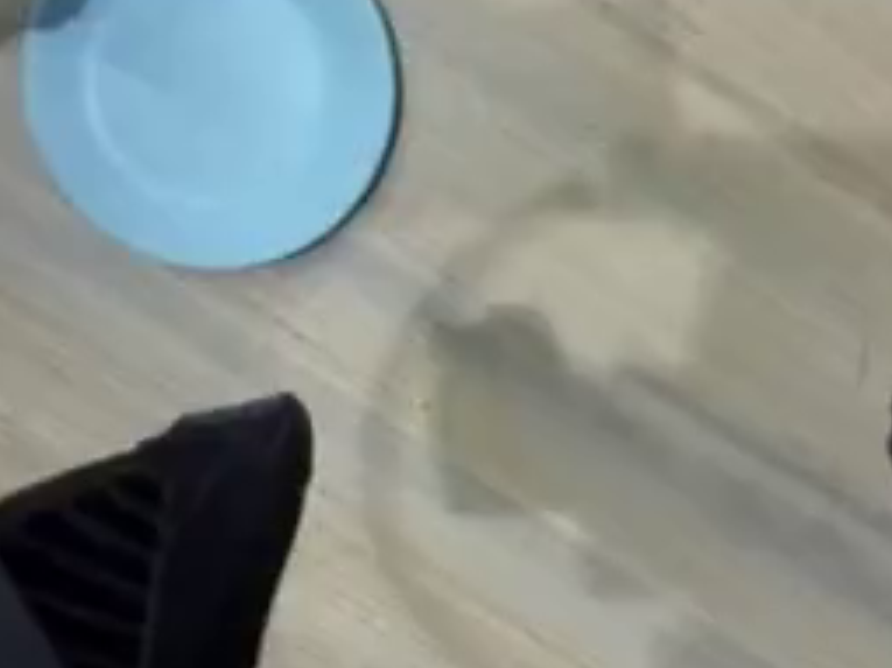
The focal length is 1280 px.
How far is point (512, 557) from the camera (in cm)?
42.4
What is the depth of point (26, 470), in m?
0.42
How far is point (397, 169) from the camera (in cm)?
40.4
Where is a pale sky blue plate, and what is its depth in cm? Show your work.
Pixel: (208, 40)
Edges: (26, 82), (397, 82)
Size in pixels = 397 − 26 = 371 px
True size ≈ 11.5 cm
Depth = focal length × true size ÷ size in pixels = 1280 × 11.5 ÷ 371 = 39.7 cm
